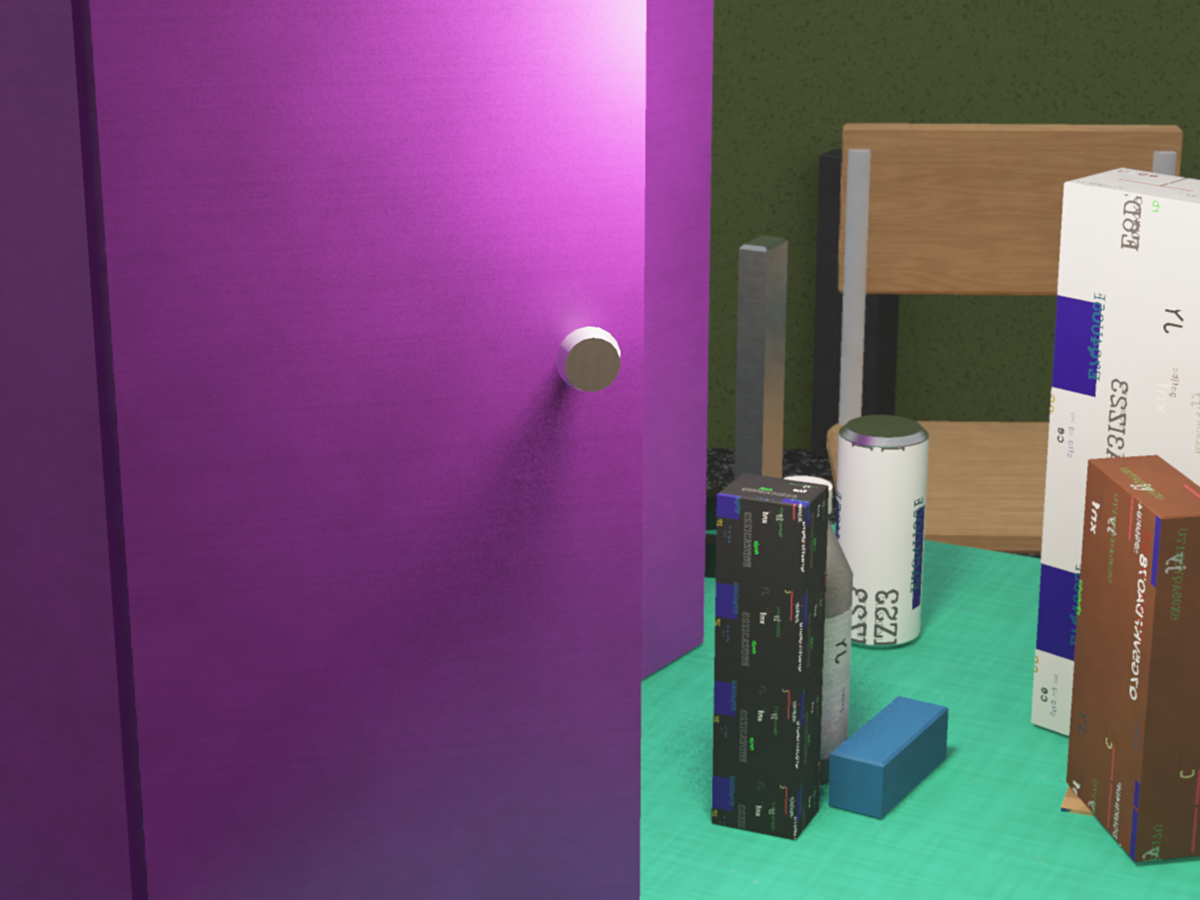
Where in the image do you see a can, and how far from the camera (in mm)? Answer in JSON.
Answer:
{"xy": [883, 525], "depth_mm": 1393}

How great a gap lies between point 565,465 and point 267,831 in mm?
212

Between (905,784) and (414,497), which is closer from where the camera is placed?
(414,497)

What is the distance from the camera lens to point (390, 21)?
960 millimetres

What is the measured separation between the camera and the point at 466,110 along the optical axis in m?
0.978

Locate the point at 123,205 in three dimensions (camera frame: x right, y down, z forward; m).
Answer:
(-0.193, -0.099, 0.958)

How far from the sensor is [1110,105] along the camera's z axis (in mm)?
4241

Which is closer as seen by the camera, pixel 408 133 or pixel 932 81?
pixel 408 133

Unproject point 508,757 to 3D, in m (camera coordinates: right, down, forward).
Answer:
(-0.041, 0.139, 1.072)

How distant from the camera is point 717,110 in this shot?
4.267m

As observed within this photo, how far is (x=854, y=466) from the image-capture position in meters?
1.390

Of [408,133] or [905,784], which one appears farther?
[905,784]

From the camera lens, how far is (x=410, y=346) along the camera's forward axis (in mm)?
1003

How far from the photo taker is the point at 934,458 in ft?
9.634

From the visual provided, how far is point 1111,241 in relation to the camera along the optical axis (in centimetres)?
121.0

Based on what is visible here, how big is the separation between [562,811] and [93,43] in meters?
0.404

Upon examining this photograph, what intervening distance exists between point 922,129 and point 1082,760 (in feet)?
5.987

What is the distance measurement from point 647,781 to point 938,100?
315.5cm
